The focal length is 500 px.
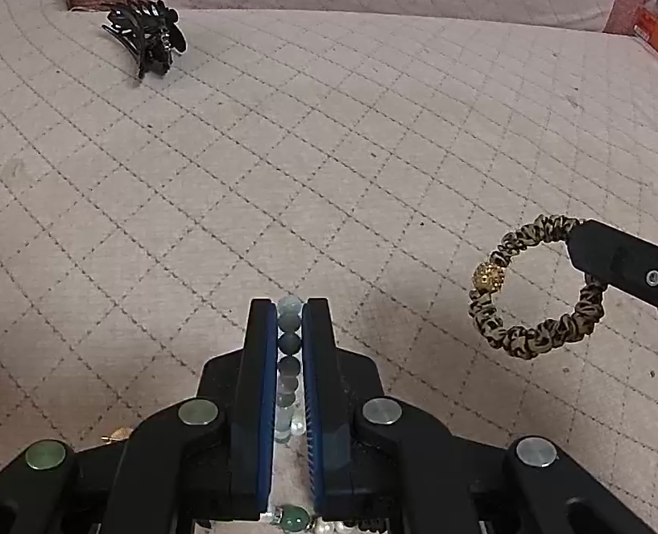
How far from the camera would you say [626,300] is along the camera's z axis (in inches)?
11.76

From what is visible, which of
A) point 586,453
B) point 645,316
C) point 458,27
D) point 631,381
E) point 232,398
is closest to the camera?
point 232,398

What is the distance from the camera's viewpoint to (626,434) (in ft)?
0.799

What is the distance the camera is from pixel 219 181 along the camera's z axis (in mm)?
301

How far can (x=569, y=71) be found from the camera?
0.478 m

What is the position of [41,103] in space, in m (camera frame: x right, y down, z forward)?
(-0.219, -0.118, 0.316)

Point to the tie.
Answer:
[535, 287]

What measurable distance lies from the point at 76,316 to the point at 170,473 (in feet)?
0.638

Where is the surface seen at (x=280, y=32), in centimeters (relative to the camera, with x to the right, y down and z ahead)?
(-4.4, -21.8, 42.5)

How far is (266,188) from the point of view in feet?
1.001

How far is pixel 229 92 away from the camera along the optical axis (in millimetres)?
353

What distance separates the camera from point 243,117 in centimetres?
33.9

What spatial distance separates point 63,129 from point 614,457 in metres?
0.412

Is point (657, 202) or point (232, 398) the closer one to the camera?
point (232, 398)

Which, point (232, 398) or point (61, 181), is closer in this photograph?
point (232, 398)

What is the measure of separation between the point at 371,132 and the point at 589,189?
0.188 meters

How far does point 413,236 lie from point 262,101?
15.5 centimetres

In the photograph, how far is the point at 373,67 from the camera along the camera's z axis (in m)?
0.406
